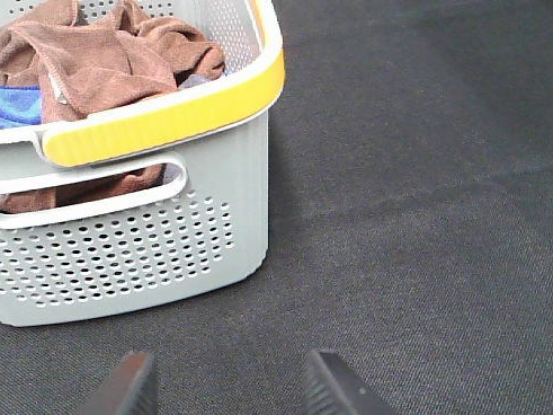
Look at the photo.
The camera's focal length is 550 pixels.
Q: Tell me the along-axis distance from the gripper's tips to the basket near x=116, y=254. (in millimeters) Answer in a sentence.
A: The fingertips would draw even with the basket near x=116, y=254 after a forward move of 245 millimeters.
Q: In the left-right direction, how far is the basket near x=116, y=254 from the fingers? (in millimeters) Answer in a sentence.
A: The sideways correction needed to align the end effector with the basket near x=116, y=254 is 70 millimeters to the left.
